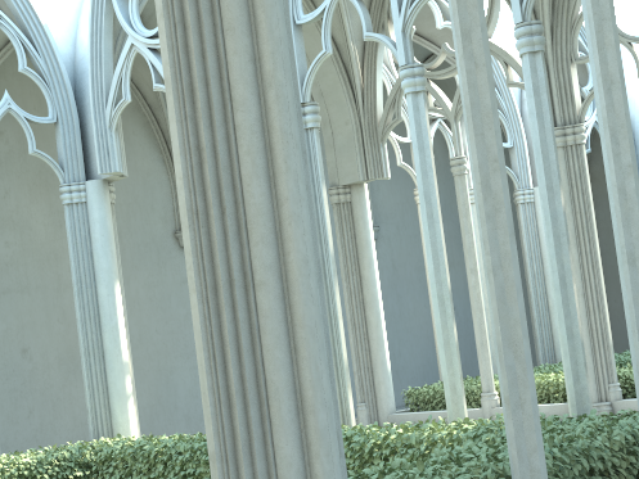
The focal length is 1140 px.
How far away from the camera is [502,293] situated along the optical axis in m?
5.87

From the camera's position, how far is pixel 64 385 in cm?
1825

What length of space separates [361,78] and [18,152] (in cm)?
572

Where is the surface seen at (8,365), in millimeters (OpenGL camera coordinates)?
(-4848, -1963, -17632)

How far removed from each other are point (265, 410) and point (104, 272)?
31.7 feet

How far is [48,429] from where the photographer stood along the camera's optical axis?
705 inches

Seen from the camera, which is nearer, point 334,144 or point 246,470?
point 246,470

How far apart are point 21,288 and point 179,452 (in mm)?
7719

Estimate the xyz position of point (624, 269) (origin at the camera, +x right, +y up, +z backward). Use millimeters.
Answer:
(1804, -177, -6778)

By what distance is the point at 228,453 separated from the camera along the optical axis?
4.50 meters

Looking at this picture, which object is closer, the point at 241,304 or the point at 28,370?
the point at 241,304

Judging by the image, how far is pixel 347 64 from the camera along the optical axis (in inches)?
668

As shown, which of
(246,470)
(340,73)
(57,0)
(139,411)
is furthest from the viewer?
(139,411)

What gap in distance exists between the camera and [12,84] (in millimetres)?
18492

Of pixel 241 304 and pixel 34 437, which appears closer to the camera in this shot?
pixel 241 304

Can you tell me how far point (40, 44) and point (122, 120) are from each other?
230 inches

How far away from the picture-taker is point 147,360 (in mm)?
19402

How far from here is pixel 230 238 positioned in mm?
4584

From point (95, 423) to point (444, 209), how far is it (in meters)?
13.2

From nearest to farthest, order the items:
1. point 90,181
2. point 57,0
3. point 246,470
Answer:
1. point 246,470
2. point 90,181
3. point 57,0

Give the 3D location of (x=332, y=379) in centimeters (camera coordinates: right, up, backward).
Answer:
(5, -60, -488)

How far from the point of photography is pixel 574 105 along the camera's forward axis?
14478 millimetres

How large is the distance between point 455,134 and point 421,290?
8.94m
